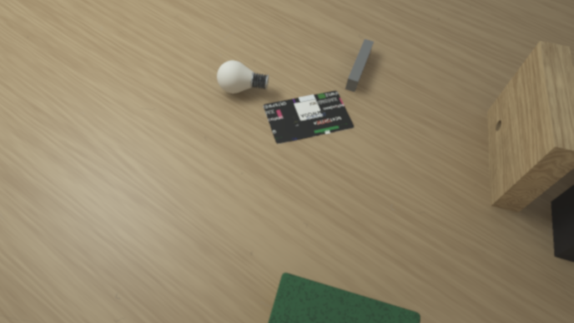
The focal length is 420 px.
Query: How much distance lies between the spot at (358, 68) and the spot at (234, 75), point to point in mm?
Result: 139
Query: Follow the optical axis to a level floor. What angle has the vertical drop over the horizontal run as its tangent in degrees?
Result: 57
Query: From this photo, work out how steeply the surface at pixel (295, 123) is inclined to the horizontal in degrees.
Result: 0
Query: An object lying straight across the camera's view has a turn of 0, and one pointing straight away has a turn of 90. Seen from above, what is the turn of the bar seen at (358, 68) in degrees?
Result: 69
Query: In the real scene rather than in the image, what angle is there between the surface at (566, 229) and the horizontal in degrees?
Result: 90
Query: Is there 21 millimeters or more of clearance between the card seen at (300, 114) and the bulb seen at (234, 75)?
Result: no
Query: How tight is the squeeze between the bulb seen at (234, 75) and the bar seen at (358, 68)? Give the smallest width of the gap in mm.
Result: 86
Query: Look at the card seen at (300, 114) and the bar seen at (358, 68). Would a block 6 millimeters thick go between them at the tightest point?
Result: yes
